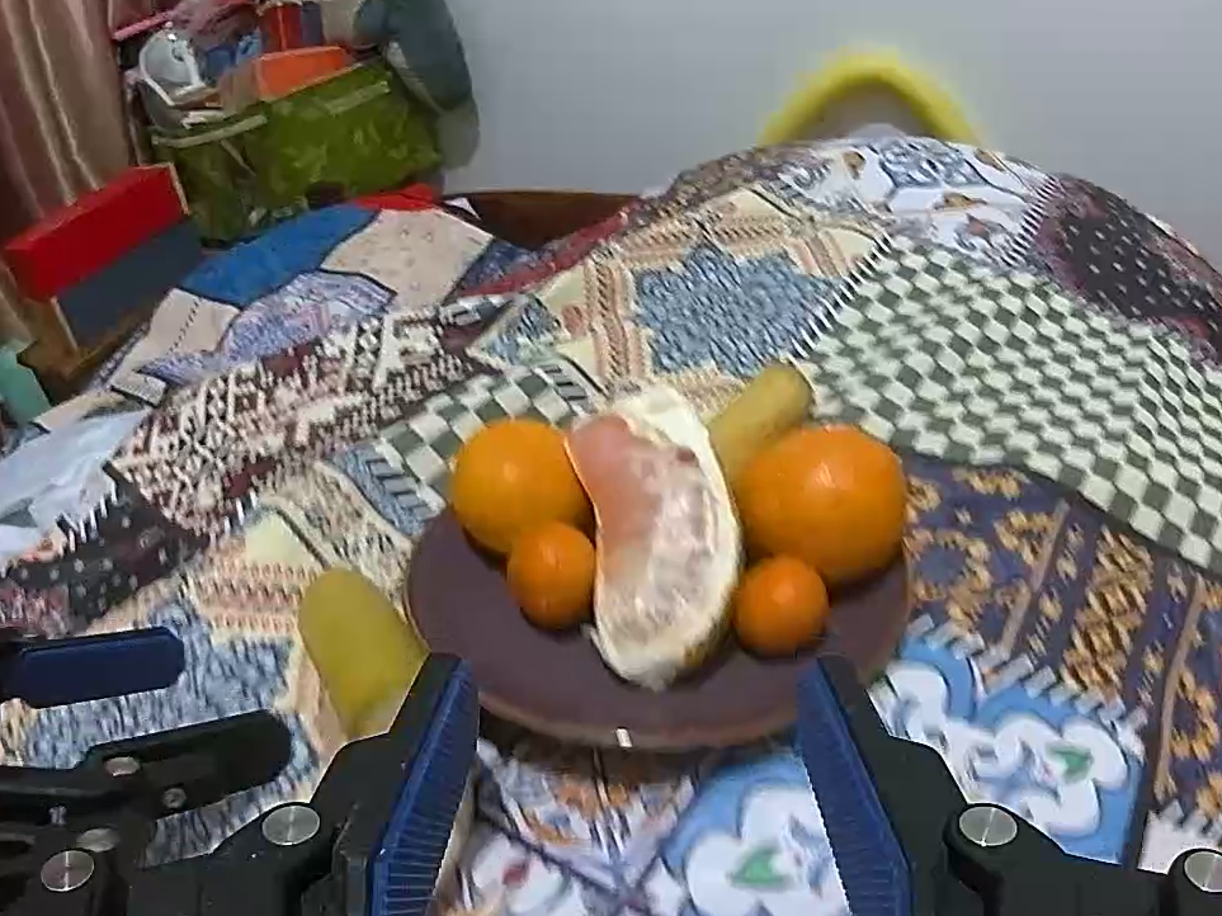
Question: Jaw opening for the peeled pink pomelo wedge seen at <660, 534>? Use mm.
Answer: Around 51 millimetres, I'd say.

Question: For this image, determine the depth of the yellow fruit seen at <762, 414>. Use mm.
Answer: About 336 millimetres.

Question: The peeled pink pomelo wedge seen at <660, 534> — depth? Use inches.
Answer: Somewhere near 10.7 inches.

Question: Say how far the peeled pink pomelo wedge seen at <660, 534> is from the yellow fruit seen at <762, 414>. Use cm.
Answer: Estimated: 9.3 centimetres.

